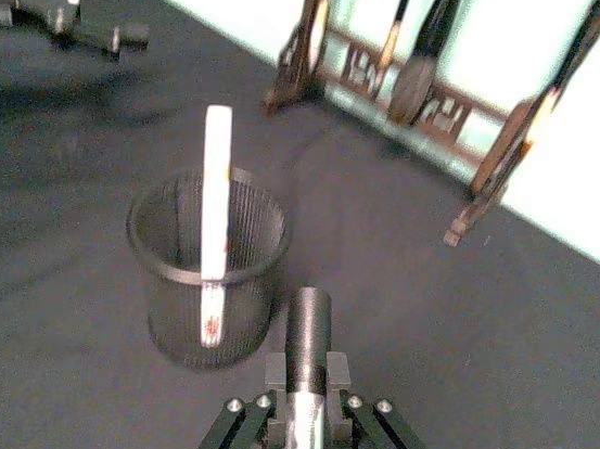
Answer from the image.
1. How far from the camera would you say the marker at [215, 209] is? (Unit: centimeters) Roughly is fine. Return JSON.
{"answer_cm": 25}
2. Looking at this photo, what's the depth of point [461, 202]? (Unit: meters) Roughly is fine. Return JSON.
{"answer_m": 0.44}
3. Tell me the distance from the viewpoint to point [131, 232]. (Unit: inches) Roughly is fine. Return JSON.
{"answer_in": 8}
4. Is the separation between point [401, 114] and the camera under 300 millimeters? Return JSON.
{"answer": false}
